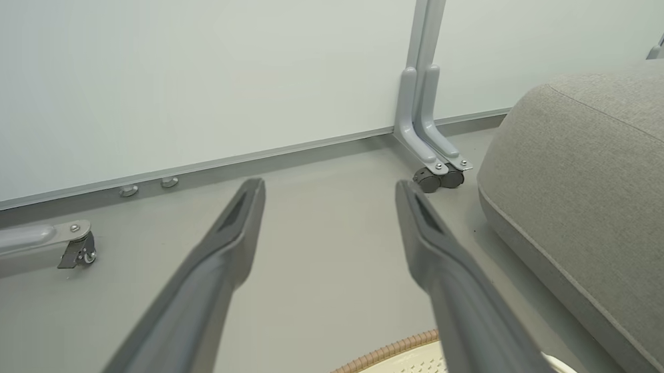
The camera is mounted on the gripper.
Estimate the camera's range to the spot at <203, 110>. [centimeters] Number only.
63.6
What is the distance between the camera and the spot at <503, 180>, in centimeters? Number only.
55.2
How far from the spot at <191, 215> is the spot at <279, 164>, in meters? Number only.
0.251
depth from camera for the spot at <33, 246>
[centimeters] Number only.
52.2
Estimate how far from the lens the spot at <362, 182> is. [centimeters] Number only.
79.7
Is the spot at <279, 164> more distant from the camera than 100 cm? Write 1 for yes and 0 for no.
0
